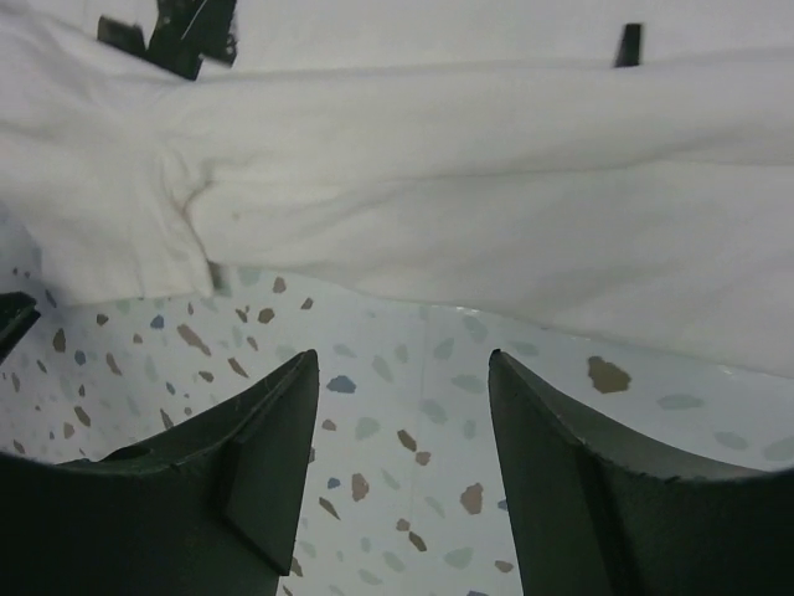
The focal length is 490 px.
[request] Should the end effector go left or right so it's aligned with the cloth @ (472, 162)?
[reply] Right.
[request] tcp to the cloth @ (472, 162) along the approach axis, how far
In inches, please.
[reply] Approximately 4.0 in.
